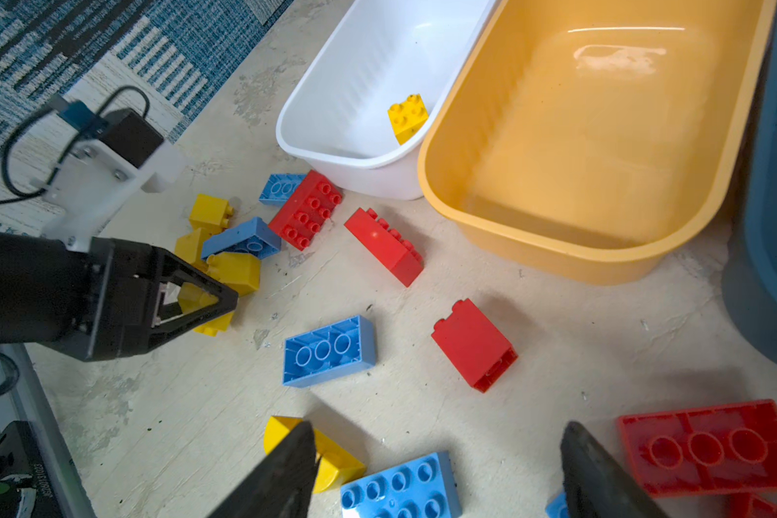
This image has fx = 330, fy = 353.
Hit the upturned red brick located at [712, 445] from its left side, as seen in the image: would it move toward the picture's middle?
No

If the arm on the image's right takes whichever of the two is further right, which does it take, the yellow arched brick located at [329, 458] or the upturned red brick located at [712, 445]?
The upturned red brick

